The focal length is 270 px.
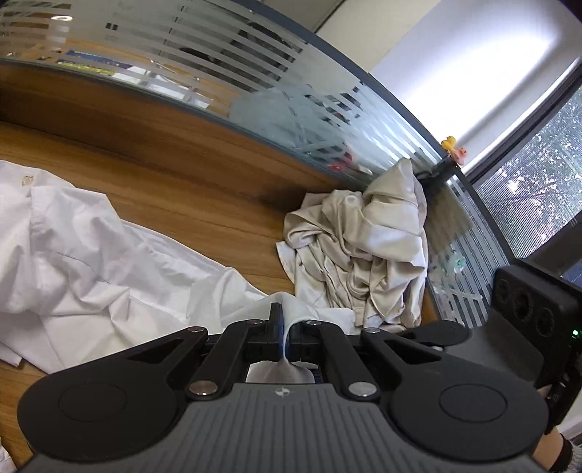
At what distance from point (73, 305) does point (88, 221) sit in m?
0.107

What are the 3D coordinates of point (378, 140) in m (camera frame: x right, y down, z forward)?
(0.193, -0.226, 0.548)

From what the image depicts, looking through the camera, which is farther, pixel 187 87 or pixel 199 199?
pixel 199 199

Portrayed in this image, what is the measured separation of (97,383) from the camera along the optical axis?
0.049 meters

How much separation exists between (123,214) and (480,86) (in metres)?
1.820

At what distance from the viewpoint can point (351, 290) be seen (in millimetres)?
539

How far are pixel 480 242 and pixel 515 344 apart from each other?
1.667 feet

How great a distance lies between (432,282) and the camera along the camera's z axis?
61.3cm

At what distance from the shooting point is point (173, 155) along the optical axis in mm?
478

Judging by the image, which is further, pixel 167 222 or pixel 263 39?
pixel 167 222

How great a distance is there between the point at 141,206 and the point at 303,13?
7.456 feet

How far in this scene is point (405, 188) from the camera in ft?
1.835

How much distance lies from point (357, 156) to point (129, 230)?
1.576 ft

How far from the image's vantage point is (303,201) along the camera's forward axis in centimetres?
64.3

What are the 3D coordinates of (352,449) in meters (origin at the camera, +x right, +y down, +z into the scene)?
(0.012, 0.039, 0.040)

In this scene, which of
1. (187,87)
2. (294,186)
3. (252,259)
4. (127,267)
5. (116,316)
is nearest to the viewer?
(116,316)

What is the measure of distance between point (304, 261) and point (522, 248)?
1296 millimetres

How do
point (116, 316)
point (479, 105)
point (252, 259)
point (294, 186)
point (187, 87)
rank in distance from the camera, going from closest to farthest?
1. point (116, 316)
2. point (187, 87)
3. point (252, 259)
4. point (294, 186)
5. point (479, 105)

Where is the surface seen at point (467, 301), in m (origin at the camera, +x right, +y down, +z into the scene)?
(0.409, 0.132, 0.529)

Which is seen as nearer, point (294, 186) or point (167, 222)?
point (167, 222)

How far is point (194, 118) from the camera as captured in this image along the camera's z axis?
1.414 ft

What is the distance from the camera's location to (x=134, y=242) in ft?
1.150

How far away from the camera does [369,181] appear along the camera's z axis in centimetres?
63.5
